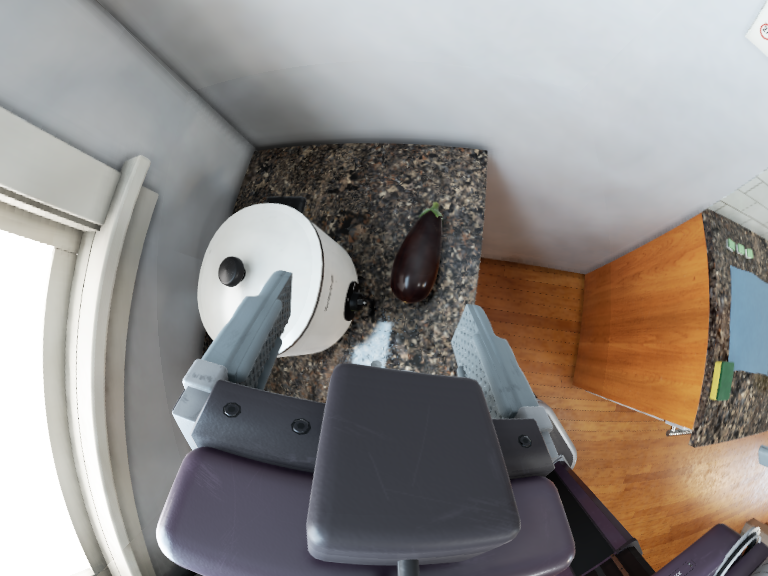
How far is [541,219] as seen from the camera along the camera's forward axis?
837 millimetres

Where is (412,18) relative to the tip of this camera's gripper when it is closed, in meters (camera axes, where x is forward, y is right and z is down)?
(0.123, 0.044, -0.392)

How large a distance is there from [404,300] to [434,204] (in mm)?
202

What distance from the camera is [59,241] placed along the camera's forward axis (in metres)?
0.301

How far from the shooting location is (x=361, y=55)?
36.8 cm

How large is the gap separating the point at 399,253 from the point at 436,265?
0.066 m

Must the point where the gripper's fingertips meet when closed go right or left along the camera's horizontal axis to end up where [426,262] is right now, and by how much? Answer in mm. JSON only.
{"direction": "right", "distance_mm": 74}

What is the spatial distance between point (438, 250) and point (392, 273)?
0.090 metres

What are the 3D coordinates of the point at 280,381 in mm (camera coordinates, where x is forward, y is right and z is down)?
(572, -222, 201)

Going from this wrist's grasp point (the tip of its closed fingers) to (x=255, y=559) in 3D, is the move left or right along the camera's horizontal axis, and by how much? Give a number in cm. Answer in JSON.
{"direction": "left", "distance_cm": 1.9}

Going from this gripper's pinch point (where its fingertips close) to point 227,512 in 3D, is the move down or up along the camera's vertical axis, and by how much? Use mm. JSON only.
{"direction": "down", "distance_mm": 31}

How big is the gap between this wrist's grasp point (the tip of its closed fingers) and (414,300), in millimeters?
334

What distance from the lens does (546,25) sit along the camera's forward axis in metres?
0.230

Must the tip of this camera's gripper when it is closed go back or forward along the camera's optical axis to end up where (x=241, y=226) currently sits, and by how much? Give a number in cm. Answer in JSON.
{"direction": "forward", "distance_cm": 24.9}

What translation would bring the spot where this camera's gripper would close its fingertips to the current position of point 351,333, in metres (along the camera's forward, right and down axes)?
(0.398, -0.059, 0.076)

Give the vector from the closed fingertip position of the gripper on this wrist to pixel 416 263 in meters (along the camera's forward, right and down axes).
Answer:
(0.310, 0.057, -0.052)

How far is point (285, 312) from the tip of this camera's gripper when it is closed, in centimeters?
4.9

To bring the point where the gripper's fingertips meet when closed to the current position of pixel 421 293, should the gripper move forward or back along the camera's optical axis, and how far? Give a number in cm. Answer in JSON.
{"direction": "forward", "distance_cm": 31.9}

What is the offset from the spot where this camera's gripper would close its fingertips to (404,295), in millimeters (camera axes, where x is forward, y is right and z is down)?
(323, 38, 0)

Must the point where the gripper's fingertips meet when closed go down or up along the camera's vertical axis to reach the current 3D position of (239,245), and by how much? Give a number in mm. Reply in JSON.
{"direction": "up", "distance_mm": 75}
